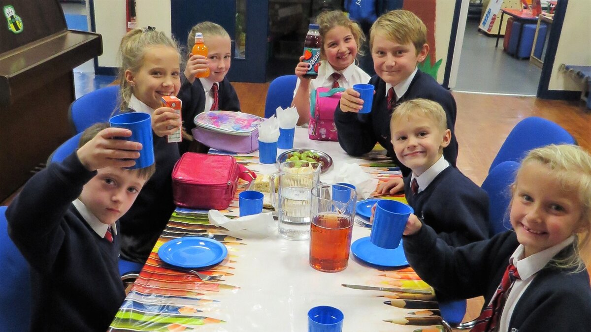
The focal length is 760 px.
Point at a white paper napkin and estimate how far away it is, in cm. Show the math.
Location: (245, 223)
Endpoints: (209, 218), (278, 226)
Size in the image = √((278 − 209)² + (226 − 218)²) = 69 px
Actual size ≈ 17.6 cm
Distance = focal length × actual size / size in the image = 760 × 17.6 / 69 = 193.9 cm
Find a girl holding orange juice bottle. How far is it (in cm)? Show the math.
Location: (206, 78)
Endpoints: (197, 151), (214, 23)
Size in the image = √((214 − 197)² + (151 − 23)²) = 129 px
Actual size ≈ 49.0 cm
Distance = focal length × actual size / size in the image = 760 × 49.0 / 129 = 288.7 cm
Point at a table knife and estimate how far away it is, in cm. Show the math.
Location: (387, 289)
Endpoints: (341, 285), (432, 293)
Size in the image = √((432 − 341)² + (293 − 285)²) = 91 px
Actual size ≈ 21.2 cm
Distance = focal length × actual size / size in the image = 760 × 21.2 / 91 = 177.1 cm
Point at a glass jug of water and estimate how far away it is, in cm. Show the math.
Location: (294, 197)
Endpoints: (291, 239), (297, 161)
Size in the image = √((297 − 291)² + (239 − 161)²) = 78 px
Actual size ≈ 20.6 cm
Distance = focal length × actual size / size in the image = 760 × 20.6 / 78 = 200.7 cm
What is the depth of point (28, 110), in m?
3.71
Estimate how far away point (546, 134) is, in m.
2.26
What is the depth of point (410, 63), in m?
2.51
